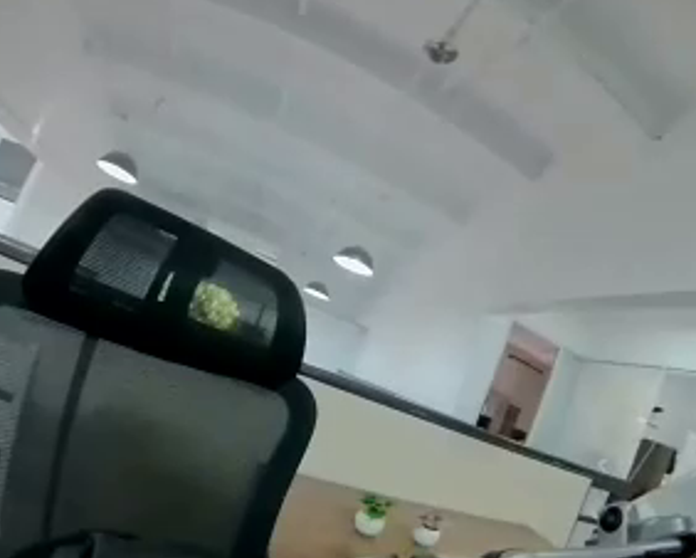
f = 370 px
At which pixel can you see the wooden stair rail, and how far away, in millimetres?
no wooden stair rail in view
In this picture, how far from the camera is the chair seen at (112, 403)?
428 mm
